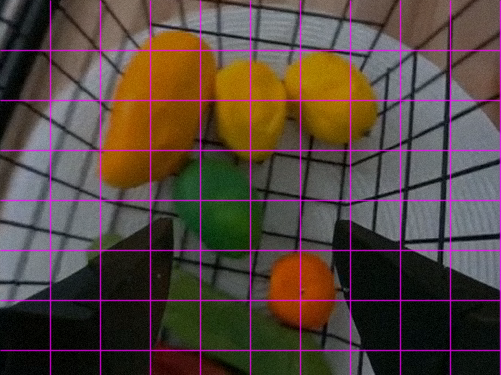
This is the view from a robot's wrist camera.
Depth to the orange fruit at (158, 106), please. 22.6cm.
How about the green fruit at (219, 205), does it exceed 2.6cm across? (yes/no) Yes.
